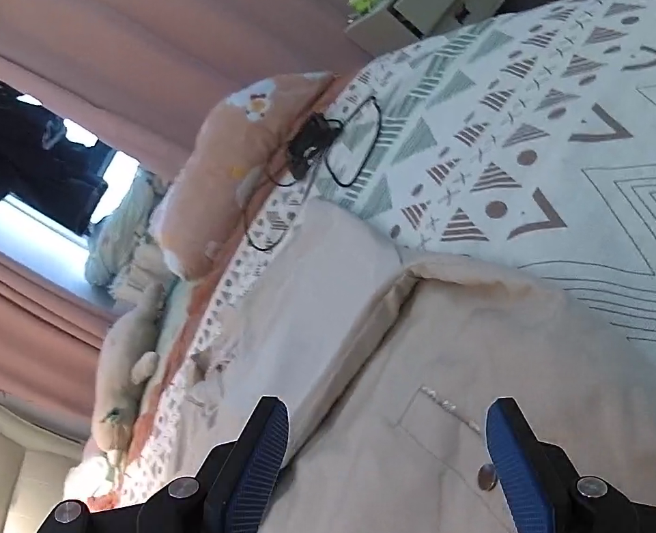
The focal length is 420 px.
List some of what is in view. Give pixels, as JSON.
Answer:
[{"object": "metal snap", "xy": [487, 478]}]

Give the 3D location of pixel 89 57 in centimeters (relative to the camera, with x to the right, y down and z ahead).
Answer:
(-88.0, -75.4, 124.8)

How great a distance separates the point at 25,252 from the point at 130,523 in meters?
1.841

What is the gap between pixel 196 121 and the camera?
143.0 cm

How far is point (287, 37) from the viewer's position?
4.638 ft

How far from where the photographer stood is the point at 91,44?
48.67 inches

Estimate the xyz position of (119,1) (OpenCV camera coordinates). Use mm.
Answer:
(-796, -967, 1221)

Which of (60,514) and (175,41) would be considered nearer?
(60,514)

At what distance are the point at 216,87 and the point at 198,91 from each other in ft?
0.214

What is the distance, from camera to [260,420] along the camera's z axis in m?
0.104

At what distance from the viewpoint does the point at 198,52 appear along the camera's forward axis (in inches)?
53.62

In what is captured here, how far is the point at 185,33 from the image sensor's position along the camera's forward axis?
1.326m

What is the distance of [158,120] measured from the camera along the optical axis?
1395 mm

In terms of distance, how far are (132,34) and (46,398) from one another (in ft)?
4.831

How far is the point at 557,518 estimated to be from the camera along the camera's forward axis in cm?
6.2

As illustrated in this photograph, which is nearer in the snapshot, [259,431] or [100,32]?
[259,431]

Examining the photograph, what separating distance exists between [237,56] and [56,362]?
1.382 m

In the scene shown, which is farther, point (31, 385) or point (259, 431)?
point (31, 385)
